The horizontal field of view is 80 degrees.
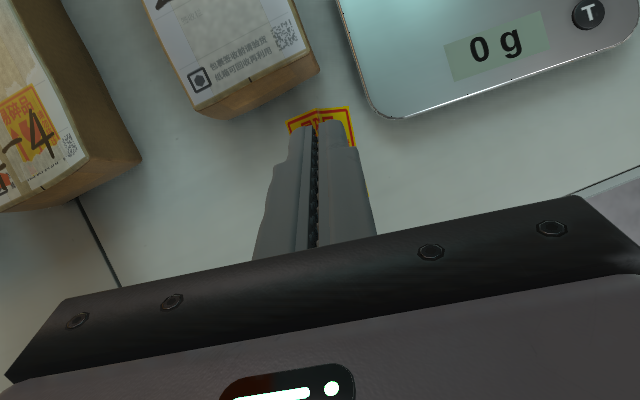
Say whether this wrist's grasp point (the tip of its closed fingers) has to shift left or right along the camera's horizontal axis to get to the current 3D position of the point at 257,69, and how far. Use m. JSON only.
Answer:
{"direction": "left", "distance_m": 0.036}

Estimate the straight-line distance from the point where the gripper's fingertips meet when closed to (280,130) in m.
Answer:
0.10

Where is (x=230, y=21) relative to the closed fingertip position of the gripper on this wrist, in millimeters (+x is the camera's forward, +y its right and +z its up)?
(31, -51, 75)

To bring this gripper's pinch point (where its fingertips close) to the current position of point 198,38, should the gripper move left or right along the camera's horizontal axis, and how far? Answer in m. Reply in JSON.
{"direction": "left", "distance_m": 0.070}

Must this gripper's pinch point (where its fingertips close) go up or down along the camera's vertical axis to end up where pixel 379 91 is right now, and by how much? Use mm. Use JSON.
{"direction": "up", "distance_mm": 45}

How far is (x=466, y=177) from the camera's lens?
26.5 centimetres

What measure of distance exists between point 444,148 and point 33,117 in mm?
265

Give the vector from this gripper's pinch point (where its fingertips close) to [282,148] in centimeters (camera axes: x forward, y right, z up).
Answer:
(9.3, -2.8, 1.2)

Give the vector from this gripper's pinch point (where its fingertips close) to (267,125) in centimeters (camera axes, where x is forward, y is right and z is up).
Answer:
(9.2, -3.9, 2.8)

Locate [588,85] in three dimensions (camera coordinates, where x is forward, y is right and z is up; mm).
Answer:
(251, 177, 76)

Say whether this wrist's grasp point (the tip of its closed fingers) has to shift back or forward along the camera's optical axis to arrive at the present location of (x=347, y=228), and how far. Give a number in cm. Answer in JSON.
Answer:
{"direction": "back", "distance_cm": 8.5}

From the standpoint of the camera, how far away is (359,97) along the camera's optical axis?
26.7 cm

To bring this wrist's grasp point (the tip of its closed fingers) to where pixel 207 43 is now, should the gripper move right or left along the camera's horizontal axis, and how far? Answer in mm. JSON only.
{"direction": "left", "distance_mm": 65}

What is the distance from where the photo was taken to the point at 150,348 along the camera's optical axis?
0.07 m

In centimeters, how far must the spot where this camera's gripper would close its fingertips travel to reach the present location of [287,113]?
10.0

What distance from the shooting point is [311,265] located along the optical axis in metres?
0.07

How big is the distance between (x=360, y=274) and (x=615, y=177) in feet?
0.88

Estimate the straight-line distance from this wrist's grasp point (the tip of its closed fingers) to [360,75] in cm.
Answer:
8.9

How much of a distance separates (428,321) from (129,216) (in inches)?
11.42

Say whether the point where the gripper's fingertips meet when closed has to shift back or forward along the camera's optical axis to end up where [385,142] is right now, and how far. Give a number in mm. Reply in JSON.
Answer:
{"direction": "forward", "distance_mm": 85}
